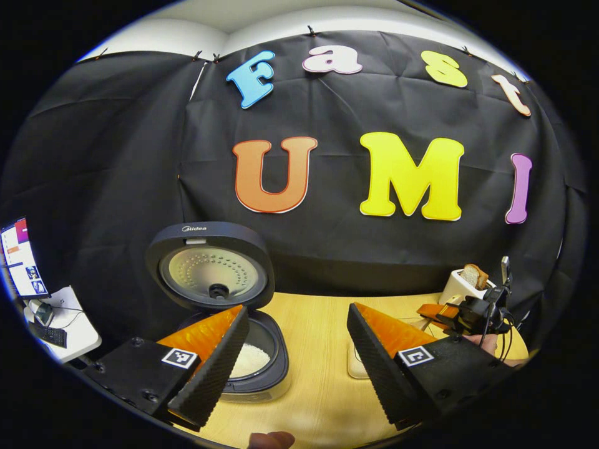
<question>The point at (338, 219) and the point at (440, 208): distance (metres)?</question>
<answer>Approximately 0.328 metres</answer>
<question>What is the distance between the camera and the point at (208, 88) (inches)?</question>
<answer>Approximately 27.0 inches</answer>
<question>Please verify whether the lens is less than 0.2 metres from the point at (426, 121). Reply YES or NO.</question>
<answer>NO</answer>
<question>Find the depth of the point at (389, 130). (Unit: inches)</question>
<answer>Approximately 19.1 inches</answer>
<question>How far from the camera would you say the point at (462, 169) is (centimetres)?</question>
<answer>Approximately 42.7 centimetres</answer>
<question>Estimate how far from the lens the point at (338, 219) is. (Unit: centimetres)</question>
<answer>Approximately 60.5 centimetres</answer>
